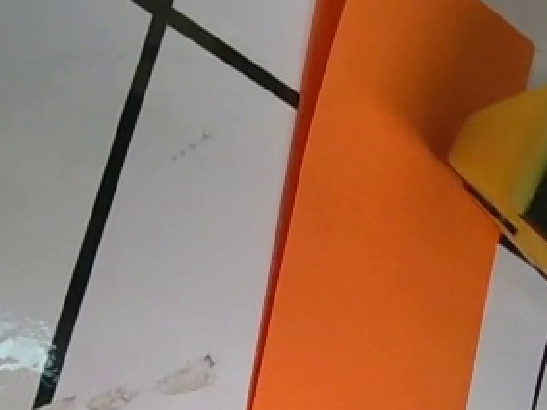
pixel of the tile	<35, 391>
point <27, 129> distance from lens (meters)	0.14
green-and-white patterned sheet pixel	not in the image
